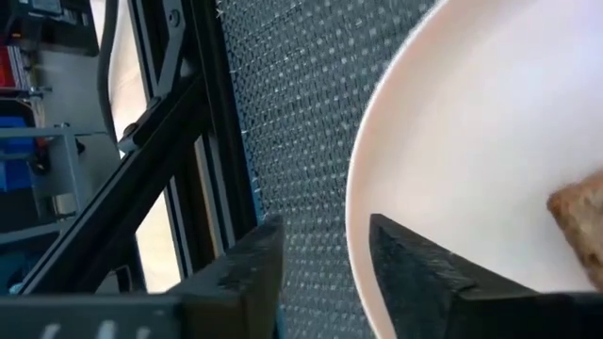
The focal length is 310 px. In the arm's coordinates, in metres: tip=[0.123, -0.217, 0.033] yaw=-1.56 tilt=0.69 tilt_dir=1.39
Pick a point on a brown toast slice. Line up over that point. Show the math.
Brown toast slice: pixel (575, 203)
Going straight down, the gripper lands at: (376, 201)
Gap right in the image ≈ 0.065 m
Gap up in the image ≈ 0.013 m
Image right, in the arm's axes = (cos(yaw), sin(yaw)) = (cos(-1.56), sin(-1.56)) = (0.011, -1.000)
Image up, in the arm's axes = (-sin(yaw), cos(yaw)) = (1.000, 0.011)
Move = gap right × image right + gap up × image up = 0.065 × (0.011, -1.000) + 0.013 × (1.000, 0.011) = (0.014, -0.065) m
New position = tip + move = (0.123, -0.217) + (0.014, -0.065) = (0.137, -0.282) m
Distance to move = √(0.014² + (-0.065)²) = 0.066 m
Already lined up (within 0.02 m)? 0.066 ≥ 0.02, so no
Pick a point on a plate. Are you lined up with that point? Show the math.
Plate: pixel (480, 135)
Going straight down, the gripper lands at: (376, 201)
Gap right in the image ≈ 0.037 m
Gap up in the image ≈ 0.033 m
Image right, in the arm's axes = (cos(yaw), sin(yaw)) = (cos(-1.56), sin(-1.56)) = (0.011, -1.000)
Image up, in the arm's axes = (-sin(yaw), cos(yaw)) = (1.000, 0.011)
Move = gap right × image right + gap up × image up = 0.037 × (0.011, -1.000) + 0.033 × (1.000, 0.011) = (0.033, -0.037) m
New position = tip + move = (0.123, -0.217) + (0.033, -0.037) = (0.156, -0.254) m
Distance to move = √(0.033² + (-0.037)²) = 0.050 m
Lined up (within 0.02 m)? 0.050 ≥ 0.02, so no
